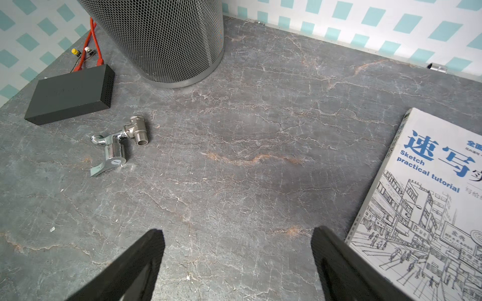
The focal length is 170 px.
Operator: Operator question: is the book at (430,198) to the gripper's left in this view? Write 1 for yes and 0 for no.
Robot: 0
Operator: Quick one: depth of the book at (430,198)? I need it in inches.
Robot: 9.6
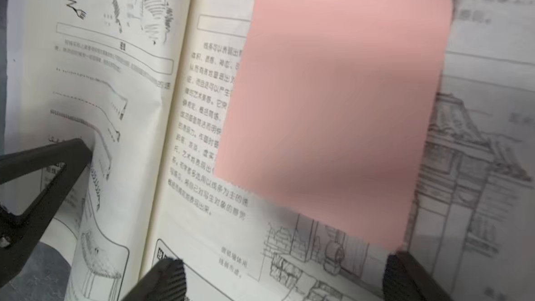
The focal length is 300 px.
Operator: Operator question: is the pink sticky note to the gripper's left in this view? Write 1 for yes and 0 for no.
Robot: 0
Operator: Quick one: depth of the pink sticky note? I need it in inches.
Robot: 4.4
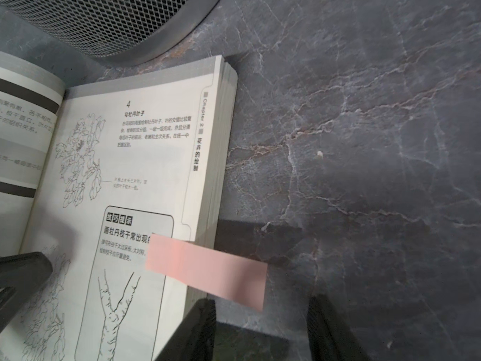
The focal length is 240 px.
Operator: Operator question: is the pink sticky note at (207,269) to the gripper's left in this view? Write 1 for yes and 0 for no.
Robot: 1
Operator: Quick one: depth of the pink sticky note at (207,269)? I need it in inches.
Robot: 4.5
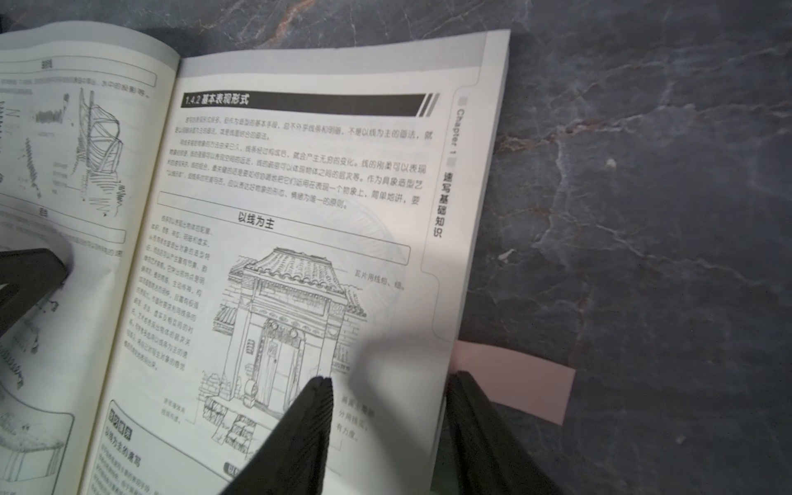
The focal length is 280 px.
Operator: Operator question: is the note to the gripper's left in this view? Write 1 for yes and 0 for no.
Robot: 0
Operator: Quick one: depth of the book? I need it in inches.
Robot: 4.9
